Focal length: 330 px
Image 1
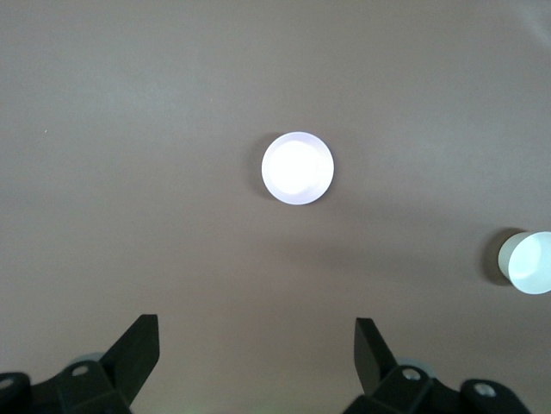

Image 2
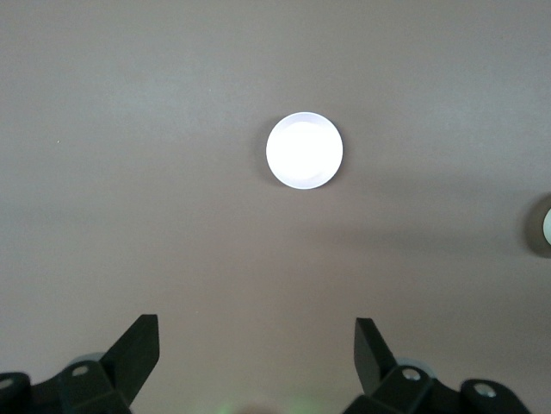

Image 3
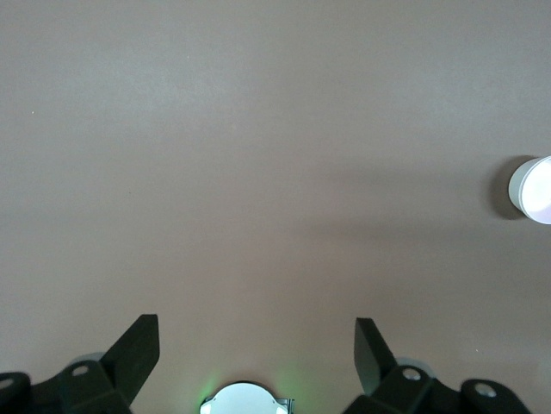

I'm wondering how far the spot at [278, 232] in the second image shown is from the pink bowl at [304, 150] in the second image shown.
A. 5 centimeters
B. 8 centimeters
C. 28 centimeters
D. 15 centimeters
D.
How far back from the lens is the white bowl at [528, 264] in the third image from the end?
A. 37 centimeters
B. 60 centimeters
B.
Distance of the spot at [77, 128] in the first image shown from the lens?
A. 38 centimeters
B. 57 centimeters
B.
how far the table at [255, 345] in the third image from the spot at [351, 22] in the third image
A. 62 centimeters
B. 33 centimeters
A.
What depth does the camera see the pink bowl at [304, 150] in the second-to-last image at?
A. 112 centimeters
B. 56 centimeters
B.
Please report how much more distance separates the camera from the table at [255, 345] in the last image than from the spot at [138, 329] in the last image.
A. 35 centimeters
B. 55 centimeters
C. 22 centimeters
B.
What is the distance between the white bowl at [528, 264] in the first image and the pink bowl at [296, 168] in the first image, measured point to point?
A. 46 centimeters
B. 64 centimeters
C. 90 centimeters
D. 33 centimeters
A.
